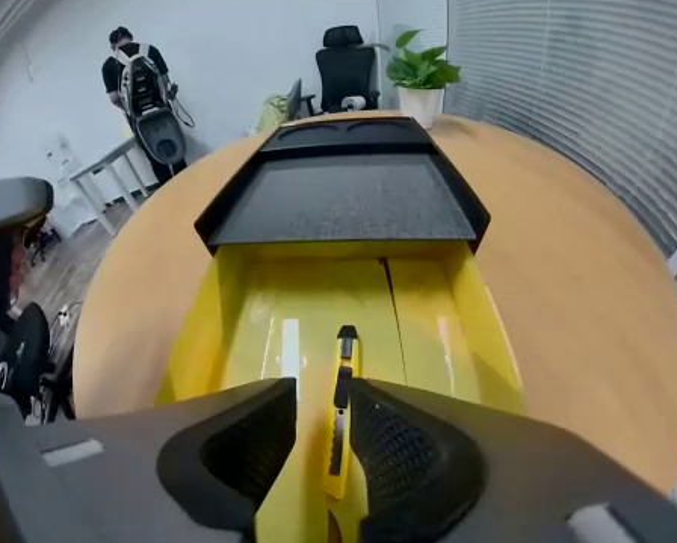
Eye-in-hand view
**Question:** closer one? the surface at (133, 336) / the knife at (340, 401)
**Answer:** the knife at (340, 401)

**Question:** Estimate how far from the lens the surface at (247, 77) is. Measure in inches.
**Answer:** around 63.5 in

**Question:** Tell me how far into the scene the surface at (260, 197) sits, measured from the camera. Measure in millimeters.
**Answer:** around 197 mm

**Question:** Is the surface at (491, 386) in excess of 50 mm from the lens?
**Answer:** yes

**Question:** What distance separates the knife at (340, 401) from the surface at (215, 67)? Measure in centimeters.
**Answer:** around 262.6 cm

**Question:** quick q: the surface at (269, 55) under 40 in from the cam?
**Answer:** no

